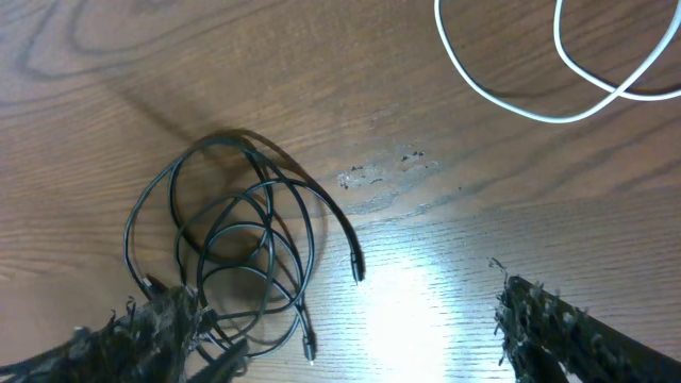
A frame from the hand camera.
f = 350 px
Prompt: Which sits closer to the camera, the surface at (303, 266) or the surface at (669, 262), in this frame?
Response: The surface at (669, 262).

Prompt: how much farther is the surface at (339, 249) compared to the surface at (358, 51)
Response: ~0.044 m.

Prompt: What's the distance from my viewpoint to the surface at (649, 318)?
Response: ~0.233 m.

